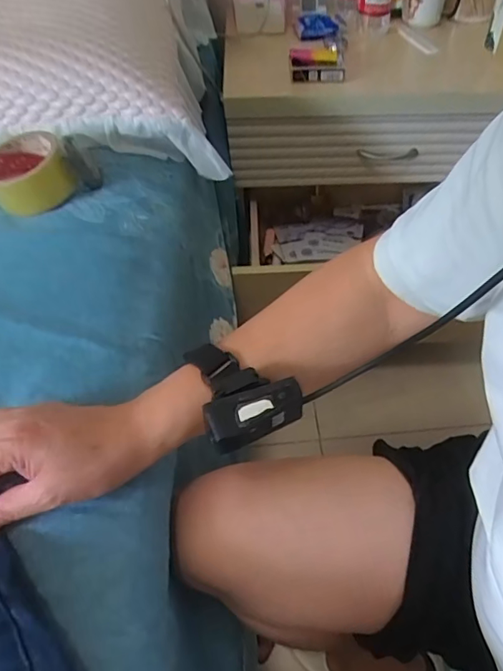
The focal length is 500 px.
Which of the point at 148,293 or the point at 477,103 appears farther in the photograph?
the point at 477,103

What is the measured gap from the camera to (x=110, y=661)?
0.32 meters

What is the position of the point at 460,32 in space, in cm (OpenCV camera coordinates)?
(40.6, -58.5, 93.1)

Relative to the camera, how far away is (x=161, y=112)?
1.983ft

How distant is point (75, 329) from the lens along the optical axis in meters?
0.47

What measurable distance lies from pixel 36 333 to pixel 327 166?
601mm

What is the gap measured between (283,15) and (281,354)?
0.80m

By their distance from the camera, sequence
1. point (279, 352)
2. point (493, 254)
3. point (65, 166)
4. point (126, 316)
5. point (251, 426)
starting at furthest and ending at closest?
point (65, 166), point (126, 316), point (279, 352), point (251, 426), point (493, 254)

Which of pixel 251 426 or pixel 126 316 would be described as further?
pixel 126 316

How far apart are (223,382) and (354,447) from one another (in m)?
0.64

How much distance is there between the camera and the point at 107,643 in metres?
0.32

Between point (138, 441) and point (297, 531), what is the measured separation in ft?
0.47

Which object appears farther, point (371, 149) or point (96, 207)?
point (371, 149)

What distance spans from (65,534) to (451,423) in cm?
78.0

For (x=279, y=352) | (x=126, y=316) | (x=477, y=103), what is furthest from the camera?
(x=477, y=103)

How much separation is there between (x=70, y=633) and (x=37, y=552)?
60mm

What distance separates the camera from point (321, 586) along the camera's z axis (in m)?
0.39

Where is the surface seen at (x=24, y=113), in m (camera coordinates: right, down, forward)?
(-0.265, -0.261, 0.628)

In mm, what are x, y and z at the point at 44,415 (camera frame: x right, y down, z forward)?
(-138, 55, 353)

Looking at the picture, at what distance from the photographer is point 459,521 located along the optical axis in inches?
15.86

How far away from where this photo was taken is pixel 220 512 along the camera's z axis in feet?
1.28

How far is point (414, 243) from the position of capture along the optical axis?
324mm

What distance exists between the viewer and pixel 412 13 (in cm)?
92.6
